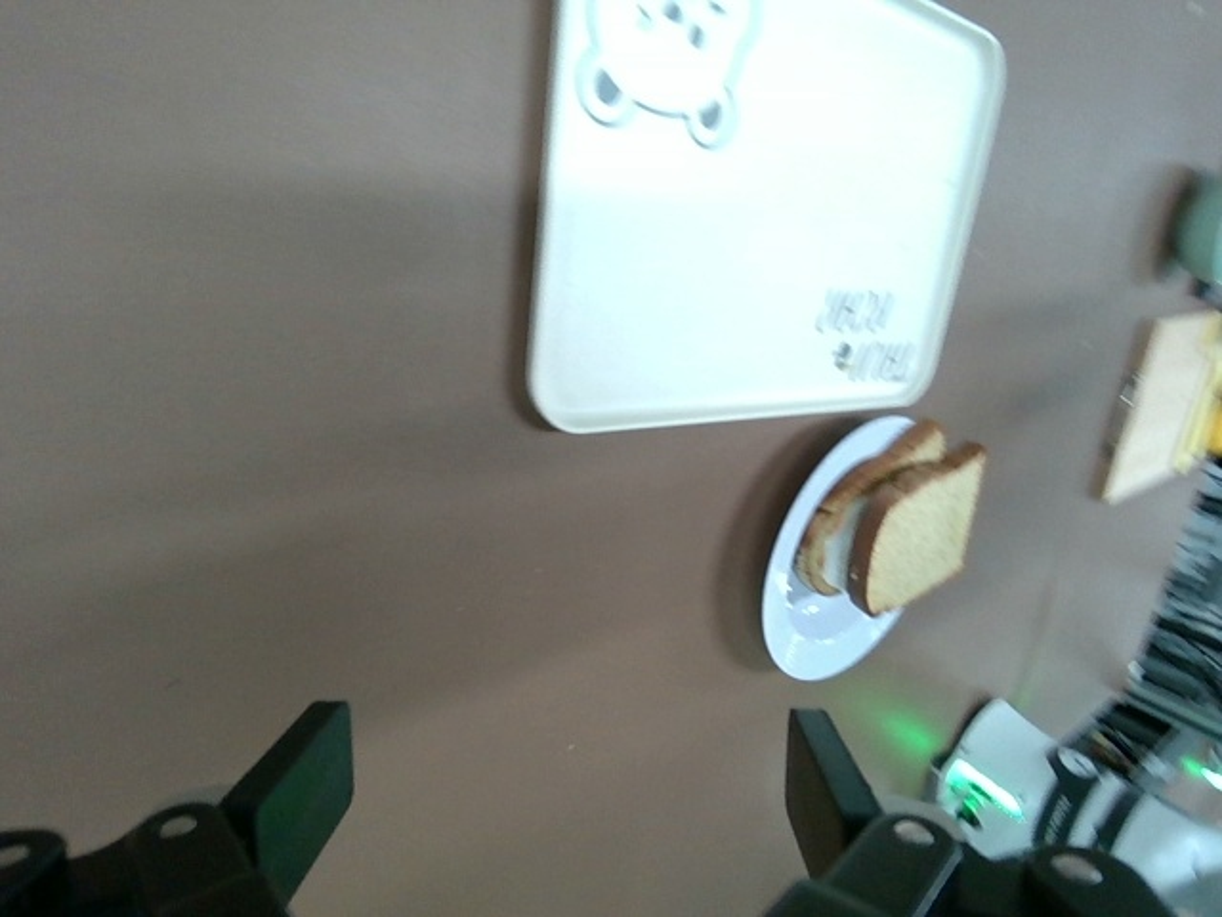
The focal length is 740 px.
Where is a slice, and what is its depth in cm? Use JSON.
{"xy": [821, 562], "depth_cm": 56.4}
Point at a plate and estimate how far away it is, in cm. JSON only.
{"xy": [816, 635], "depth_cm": 59.9}
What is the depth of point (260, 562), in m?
0.33
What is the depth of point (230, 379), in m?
0.30
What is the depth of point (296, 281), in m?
0.30
